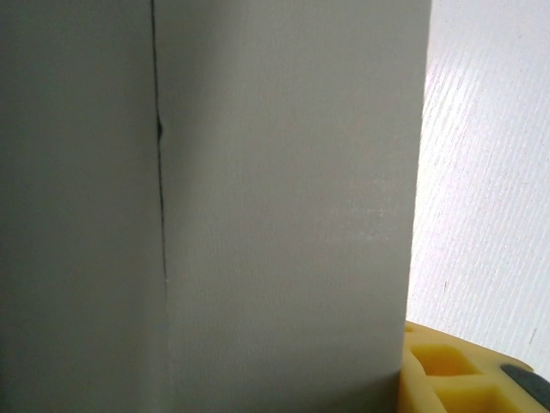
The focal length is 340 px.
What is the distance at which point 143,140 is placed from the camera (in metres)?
0.046

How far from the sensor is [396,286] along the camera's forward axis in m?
0.055

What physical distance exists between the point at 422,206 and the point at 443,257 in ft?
0.098

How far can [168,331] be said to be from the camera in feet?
0.167

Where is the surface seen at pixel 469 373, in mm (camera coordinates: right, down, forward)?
(35, 30, 59)

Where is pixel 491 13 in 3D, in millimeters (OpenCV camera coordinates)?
(101, -89, 154)

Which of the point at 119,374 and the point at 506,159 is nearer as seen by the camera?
the point at 119,374

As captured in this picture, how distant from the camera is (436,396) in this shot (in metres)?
0.052

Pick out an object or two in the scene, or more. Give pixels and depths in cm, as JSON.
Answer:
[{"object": "grey cardboard wall", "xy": [258, 206], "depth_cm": 5.0}]

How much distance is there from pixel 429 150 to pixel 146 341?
15.2cm

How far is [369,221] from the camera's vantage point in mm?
53

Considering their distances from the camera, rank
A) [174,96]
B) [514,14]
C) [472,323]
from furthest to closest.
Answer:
1. [472,323]
2. [514,14]
3. [174,96]

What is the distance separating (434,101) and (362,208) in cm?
13.1

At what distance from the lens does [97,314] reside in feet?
0.163

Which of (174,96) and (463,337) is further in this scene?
(463,337)

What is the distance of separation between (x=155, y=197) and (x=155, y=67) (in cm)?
1.7

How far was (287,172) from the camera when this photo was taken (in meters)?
0.050

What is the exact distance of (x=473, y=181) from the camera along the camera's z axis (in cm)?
16.5
